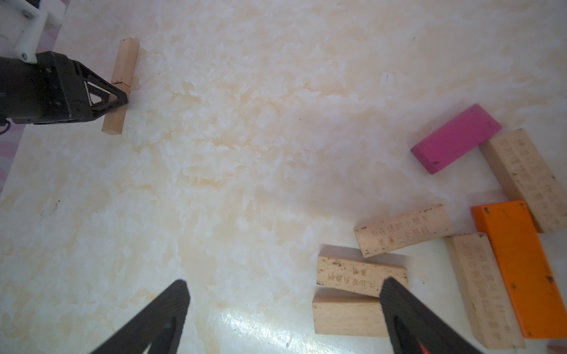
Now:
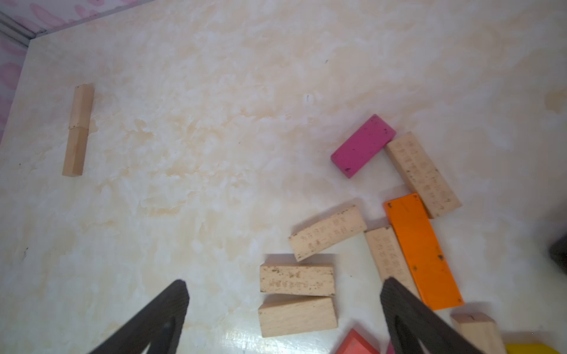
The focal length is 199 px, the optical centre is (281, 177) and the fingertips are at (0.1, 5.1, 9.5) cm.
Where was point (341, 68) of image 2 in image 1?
[432, 48]
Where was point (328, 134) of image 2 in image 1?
[409, 121]
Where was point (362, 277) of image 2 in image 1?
[438, 285]
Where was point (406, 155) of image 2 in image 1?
[513, 155]
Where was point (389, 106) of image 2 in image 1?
[490, 97]
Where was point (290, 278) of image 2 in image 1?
[354, 274]
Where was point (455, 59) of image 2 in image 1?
out of view
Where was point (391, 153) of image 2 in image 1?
[493, 151]
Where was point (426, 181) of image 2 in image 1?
[537, 189]
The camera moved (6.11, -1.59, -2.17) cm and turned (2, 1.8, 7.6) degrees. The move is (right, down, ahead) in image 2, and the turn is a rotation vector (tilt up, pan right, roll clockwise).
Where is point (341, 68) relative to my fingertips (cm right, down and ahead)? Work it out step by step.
Match in image 1: (432, 48)
Lens distortion: small
Without the rotation = (432, 48) rotated by (-2, -1.8, -7.6) degrees = (402, 43)
Parallax in x = 402 - 341 = 61 px
Pixels from centre = 402 - 281 = 121 px
Depth = (focal length * move right - pixels from centre * move ahead) / parallax = (199 * 6.11 - 121 * (-2.17)) / 61 = (1215.89 - (-262.57)) / 61 = 1478.46 / 61 = 24.2 cm
Right of the camera: about 7.4 cm
Down from the camera: about -12.3 cm
From the fingertips = (right, down, depth) - fingertips = (7.4, -12.3, 24.2) - (0.1, 5.1, 9.5) = (7.3, -17.4, 14.7) cm
Between the fingers? no
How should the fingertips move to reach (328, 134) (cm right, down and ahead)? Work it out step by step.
Match in image 1: (409, 121)
Lens distortion: small
Without the rotation = (409, 121) rotated by (-2, -1.8, -7.6) degrees = (391, 114)
Parallax in x = 391 - 328 = 63 px
Pixels from centre = 391 - 281 = 110 px
Depth = (focal length * move right - pixels from centre * move ahead) / parallax = (199 * 6.11 - 110 * (-2.17)) / 63 = (1215.89 - (-238.7)) / 63 = 1454.59 / 63 = 23.1 cm
Right of the camera: about 5.6 cm
Down from the camera: about -4.7 cm
From the fingertips = (right, down, depth) - fingertips = (5.6, -4.7, 23.1) - (0.1, 5.1, 9.5) = (5.5, -9.8, 13.6) cm
Between the fingers? no
